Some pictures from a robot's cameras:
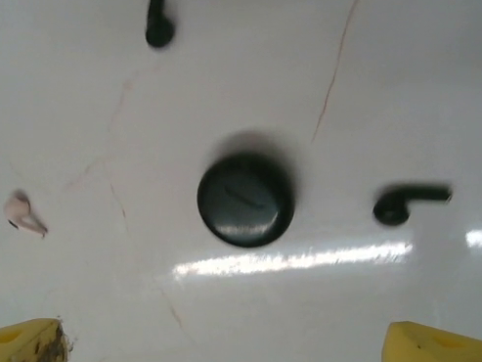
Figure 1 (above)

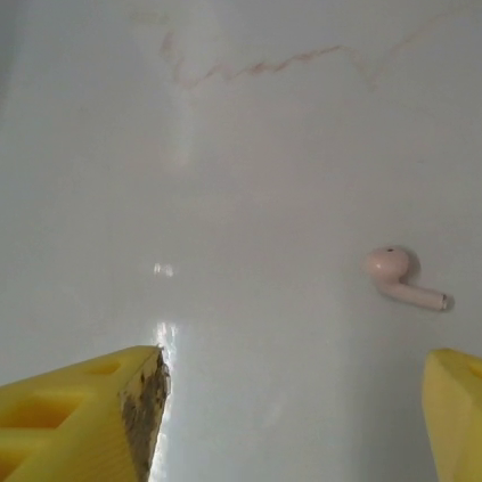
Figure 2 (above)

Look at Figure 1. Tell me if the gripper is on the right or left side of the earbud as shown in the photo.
right
